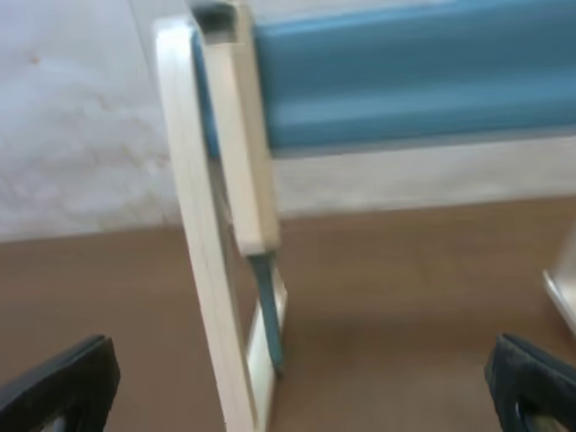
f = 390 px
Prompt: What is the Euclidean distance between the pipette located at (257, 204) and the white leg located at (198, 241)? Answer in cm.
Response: ~6 cm

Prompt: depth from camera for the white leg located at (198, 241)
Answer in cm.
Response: I'd say 24 cm.

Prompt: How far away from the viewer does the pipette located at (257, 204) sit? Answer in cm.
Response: 20 cm, roughly.

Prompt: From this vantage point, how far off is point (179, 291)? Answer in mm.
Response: Somewhere near 470 mm.

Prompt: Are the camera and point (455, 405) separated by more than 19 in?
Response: no

